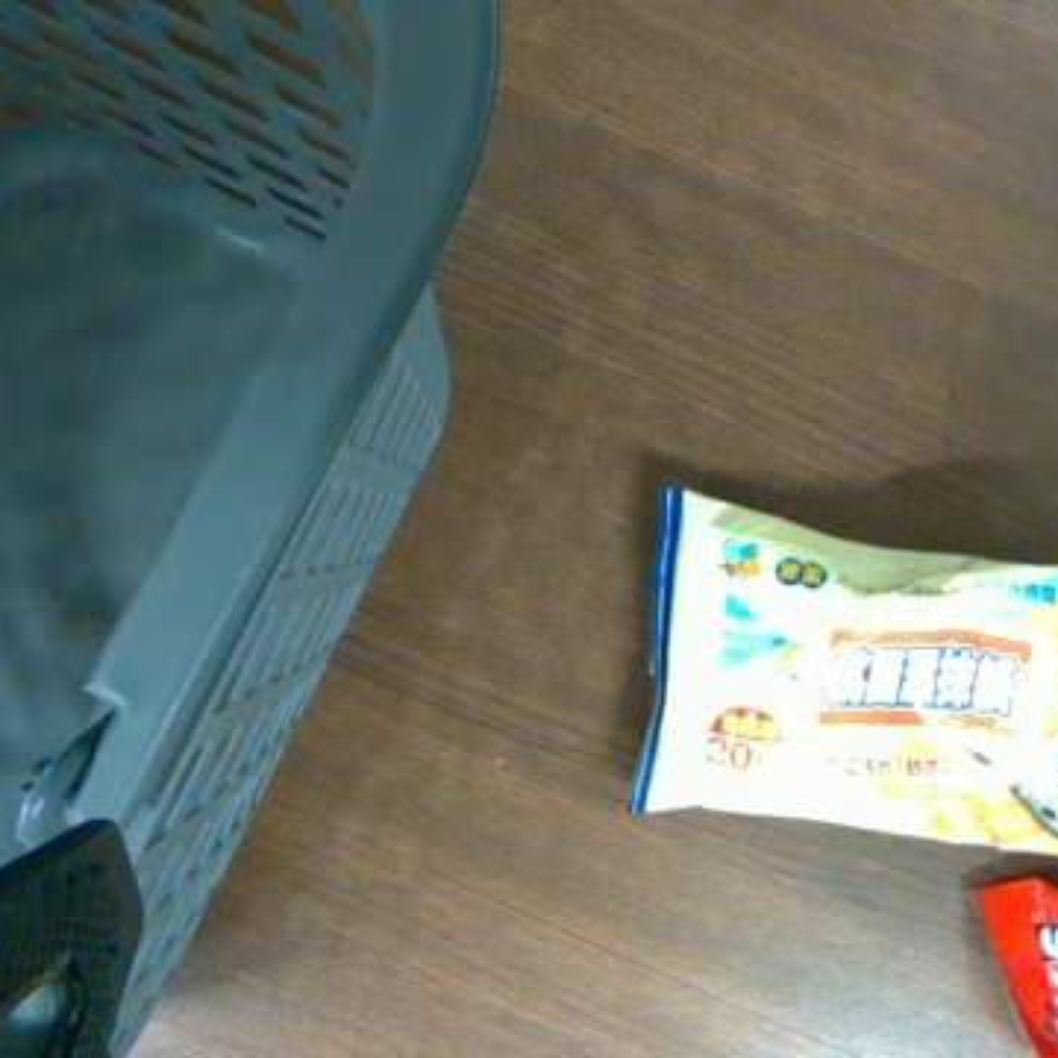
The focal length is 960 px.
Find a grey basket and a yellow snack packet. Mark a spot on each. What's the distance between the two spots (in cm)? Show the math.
Grey basket: at (51, 456), depth: about 40.0 cm
Yellow snack packet: at (912, 692), depth: about 39.1 cm
Difference in the image plane: about 37.3 cm
Depth difference = 40.0 - 39.1 = 0.9 cm
Straight-line distance = sqrt(difference in the image plane^2 + depth difference^2) = sqrt(37.3^2 + 0.9^2) = 37.3 cm
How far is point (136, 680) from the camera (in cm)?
13.9
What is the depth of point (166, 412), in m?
0.401
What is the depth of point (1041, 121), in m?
0.430
